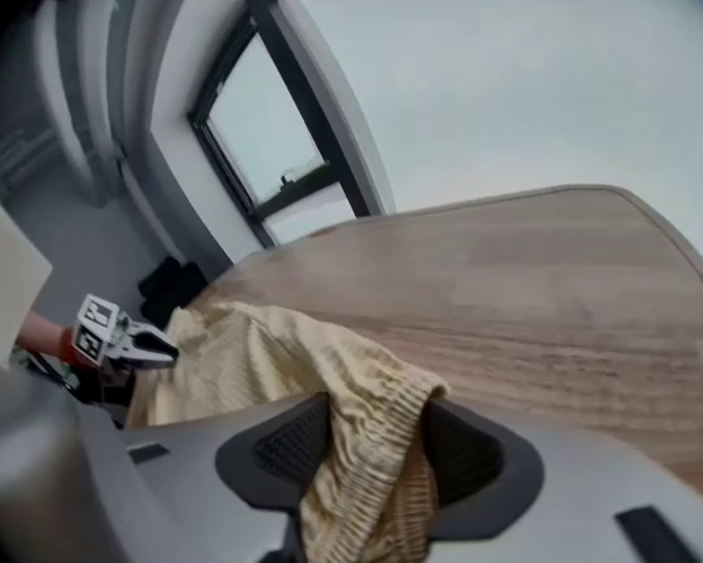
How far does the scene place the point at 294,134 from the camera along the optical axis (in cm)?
82.9

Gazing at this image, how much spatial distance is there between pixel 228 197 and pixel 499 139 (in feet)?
4.98

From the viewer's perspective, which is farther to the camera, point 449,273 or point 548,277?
point 449,273

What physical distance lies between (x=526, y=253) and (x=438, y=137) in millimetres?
612

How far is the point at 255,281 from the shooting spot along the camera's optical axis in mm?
509

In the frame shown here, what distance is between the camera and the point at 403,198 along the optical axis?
30.39 inches

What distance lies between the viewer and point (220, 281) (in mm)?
828

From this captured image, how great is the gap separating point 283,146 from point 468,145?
861 millimetres

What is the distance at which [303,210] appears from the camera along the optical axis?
42.68 inches

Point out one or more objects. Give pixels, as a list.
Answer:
- wooden table [585, 307]
- big window [277, 150]
- yellow pants [238, 360]

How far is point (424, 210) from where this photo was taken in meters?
0.38

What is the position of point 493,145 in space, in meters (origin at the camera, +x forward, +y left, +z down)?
(0.458, -0.428, -0.439)

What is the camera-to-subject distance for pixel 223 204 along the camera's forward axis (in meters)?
1.21

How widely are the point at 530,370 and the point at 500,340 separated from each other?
2.9cm

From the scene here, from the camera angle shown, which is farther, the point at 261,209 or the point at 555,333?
the point at 261,209

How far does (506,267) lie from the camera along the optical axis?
0.15 meters

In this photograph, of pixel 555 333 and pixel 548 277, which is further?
pixel 548 277

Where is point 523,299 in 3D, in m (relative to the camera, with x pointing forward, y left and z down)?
(0.120, -0.134, 0.012)
